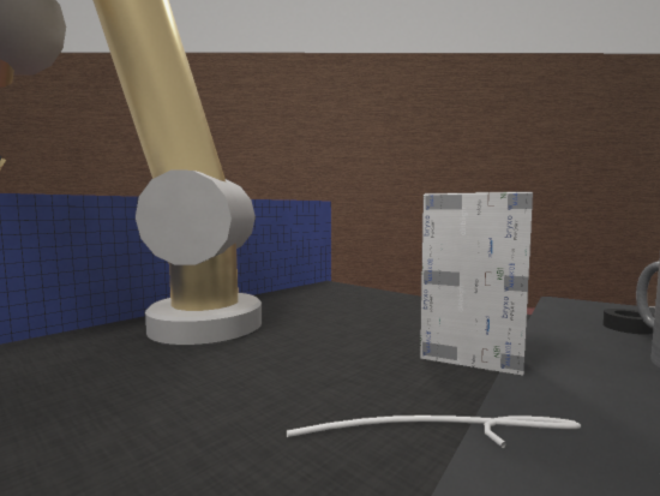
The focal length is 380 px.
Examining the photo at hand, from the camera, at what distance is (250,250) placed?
699 millimetres

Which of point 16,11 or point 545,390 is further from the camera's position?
point 16,11

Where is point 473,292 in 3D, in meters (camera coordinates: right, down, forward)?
(0.138, 0.043, 0.365)

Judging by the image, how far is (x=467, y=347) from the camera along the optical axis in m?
0.372

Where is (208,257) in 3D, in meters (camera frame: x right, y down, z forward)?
(-0.139, 0.011, 0.439)

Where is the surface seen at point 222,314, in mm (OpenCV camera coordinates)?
(-126, 77, 449)

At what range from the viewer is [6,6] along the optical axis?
1.229ft

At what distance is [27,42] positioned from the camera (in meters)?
0.411

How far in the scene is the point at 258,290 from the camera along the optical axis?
2.355 ft

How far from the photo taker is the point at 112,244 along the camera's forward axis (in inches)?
21.08

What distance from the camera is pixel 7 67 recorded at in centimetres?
42.3

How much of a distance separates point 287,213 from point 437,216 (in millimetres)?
428

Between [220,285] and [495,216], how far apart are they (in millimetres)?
320

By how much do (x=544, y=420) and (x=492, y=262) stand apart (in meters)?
0.139

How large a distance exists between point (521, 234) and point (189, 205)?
1.133 ft

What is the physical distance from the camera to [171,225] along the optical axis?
0.436 meters

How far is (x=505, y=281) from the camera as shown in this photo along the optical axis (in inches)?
13.82

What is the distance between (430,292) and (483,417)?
13.2cm

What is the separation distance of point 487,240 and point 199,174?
1.021ft
